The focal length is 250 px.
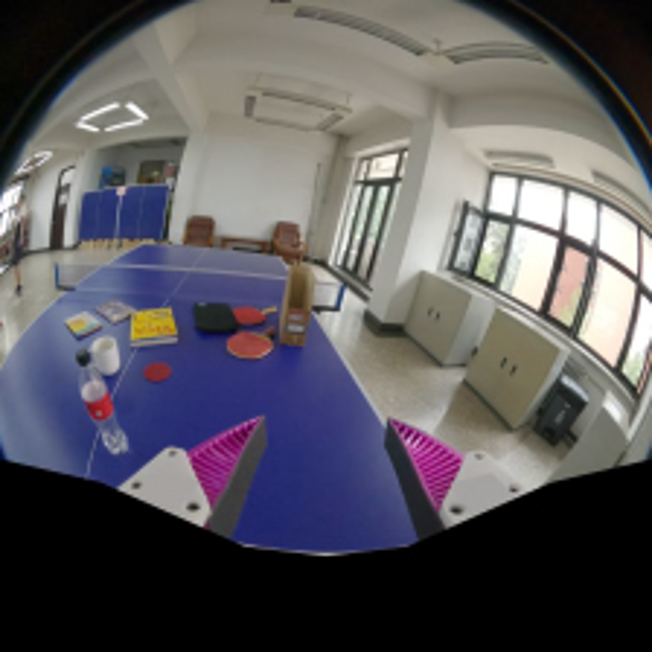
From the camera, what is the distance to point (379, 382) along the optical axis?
2273 mm

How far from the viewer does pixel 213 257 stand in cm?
195.9

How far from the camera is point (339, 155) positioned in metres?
5.592

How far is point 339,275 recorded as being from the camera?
18.682ft

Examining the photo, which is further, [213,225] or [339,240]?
[339,240]

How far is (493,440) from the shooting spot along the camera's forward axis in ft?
5.469

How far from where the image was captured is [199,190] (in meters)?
4.976

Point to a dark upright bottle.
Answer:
(100,403)

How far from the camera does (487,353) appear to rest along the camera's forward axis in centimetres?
226.0

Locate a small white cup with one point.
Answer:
(106, 359)

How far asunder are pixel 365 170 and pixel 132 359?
6050mm

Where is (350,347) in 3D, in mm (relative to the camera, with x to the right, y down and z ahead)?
(271, 250, 2812)

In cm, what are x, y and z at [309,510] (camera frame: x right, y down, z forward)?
(-3.1, 34.7, 38.1)

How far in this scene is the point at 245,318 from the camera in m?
1.045

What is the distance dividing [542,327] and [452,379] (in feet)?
4.636

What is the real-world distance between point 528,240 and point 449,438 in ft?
9.444

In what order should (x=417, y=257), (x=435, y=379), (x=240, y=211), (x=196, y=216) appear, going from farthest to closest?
(x=240, y=211), (x=196, y=216), (x=417, y=257), (x=435, y=379)

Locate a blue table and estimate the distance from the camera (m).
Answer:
(292,408), 0.645 m

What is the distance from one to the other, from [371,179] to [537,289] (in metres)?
3.960

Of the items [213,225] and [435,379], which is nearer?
[435,379]
